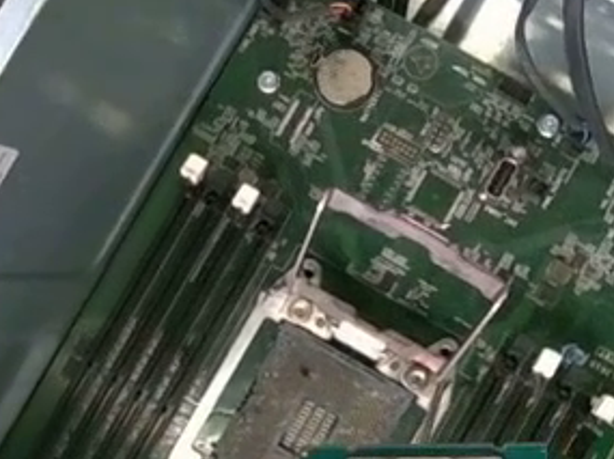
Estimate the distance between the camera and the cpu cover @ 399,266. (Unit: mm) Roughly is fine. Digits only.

300

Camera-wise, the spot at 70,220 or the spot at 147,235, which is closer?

spot at 70,220

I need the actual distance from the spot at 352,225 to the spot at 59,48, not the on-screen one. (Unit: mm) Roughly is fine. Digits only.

139

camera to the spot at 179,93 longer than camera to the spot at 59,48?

Yes.

